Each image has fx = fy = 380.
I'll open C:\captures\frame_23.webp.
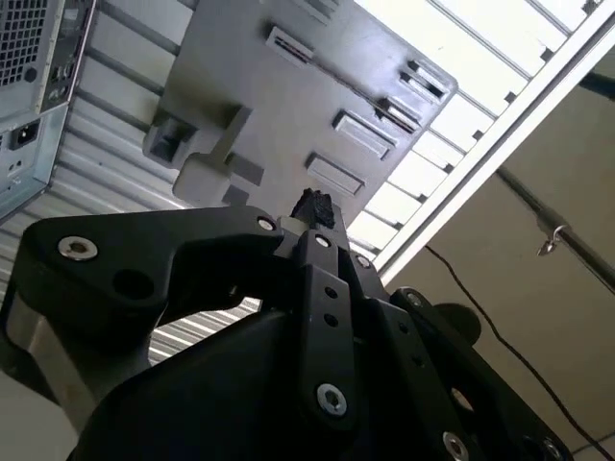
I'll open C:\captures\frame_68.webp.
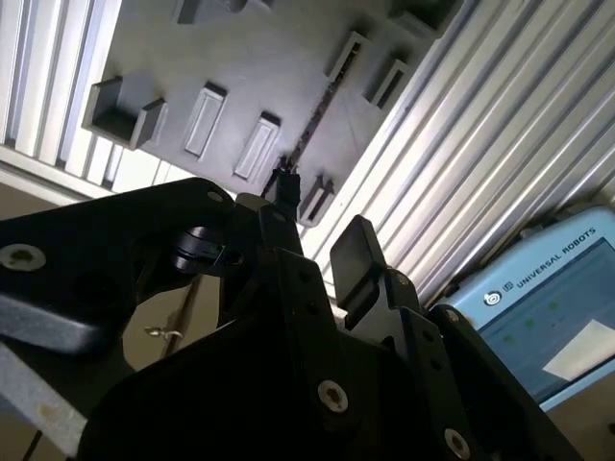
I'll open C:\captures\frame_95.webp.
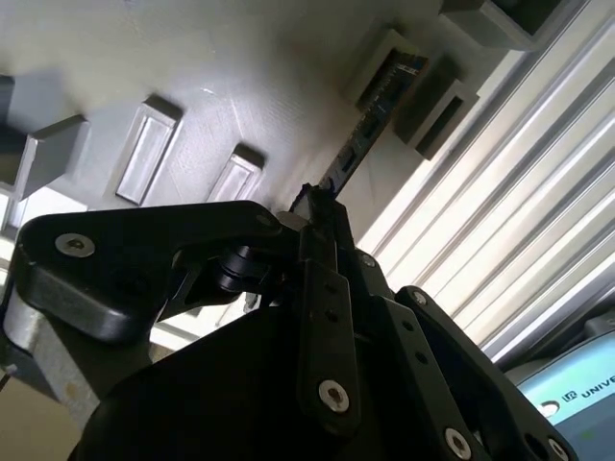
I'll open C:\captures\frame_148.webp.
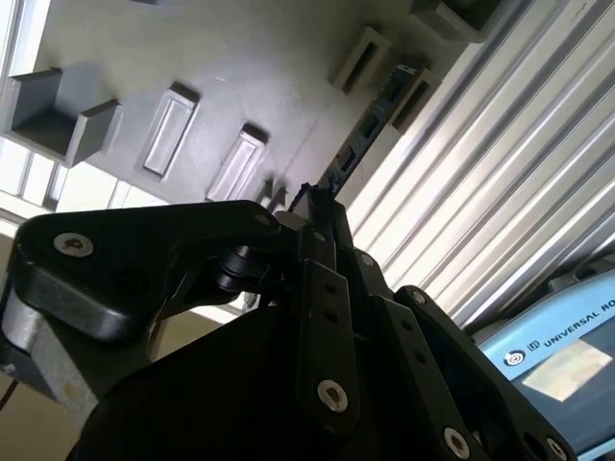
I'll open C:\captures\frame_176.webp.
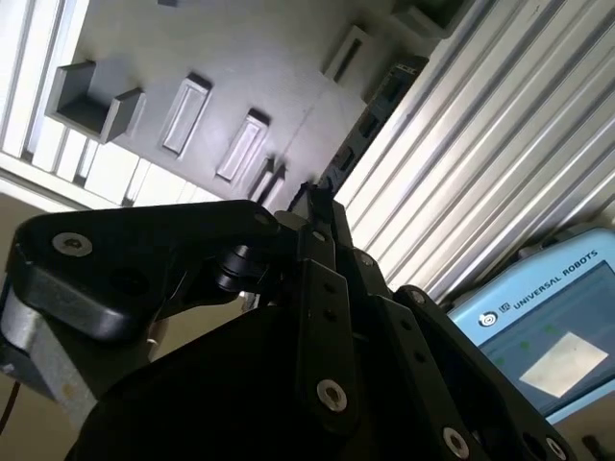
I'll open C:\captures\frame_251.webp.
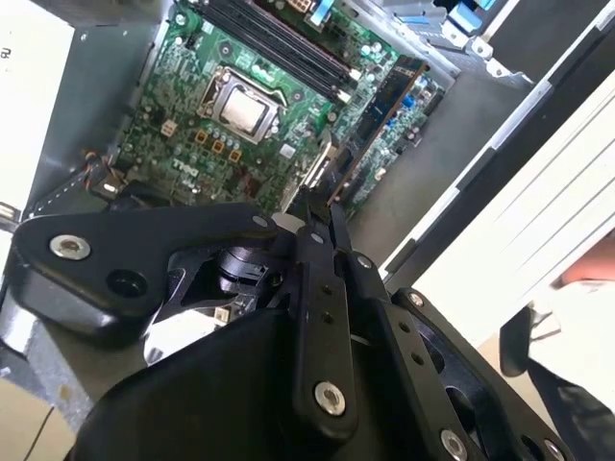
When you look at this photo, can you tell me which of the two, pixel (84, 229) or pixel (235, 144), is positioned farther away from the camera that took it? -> pixel (235, 144)
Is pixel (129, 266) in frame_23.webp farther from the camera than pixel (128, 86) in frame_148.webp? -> no
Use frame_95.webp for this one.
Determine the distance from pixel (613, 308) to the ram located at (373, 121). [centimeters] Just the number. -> 24.7
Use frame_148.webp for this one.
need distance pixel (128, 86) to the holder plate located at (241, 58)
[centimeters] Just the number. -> 7.0
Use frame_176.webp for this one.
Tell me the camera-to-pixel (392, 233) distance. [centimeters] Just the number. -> 34.0
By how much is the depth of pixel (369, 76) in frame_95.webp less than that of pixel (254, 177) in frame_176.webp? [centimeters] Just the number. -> 12.7
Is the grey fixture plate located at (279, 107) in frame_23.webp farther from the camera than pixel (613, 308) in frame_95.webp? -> yes
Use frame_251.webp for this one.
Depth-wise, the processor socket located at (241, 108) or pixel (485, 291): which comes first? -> processor socket located at (241, 108)
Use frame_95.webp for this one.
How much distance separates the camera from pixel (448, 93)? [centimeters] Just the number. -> 16.8
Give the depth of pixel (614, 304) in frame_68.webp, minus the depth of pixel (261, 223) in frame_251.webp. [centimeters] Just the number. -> 26.7
